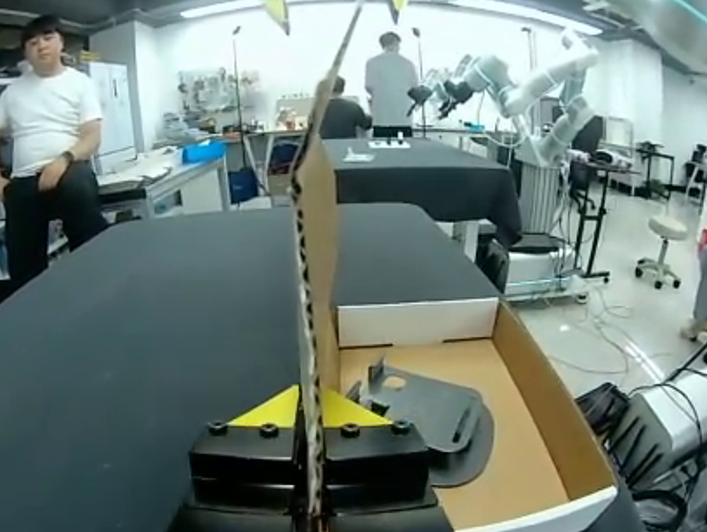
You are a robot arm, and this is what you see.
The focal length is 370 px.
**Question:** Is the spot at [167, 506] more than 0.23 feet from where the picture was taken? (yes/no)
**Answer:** yes

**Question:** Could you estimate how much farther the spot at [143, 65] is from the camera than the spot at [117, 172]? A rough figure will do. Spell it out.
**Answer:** seven feet

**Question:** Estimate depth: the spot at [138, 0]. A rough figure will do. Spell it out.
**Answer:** ten feet

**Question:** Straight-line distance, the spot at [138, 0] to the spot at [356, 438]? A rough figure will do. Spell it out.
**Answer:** seventeen feet

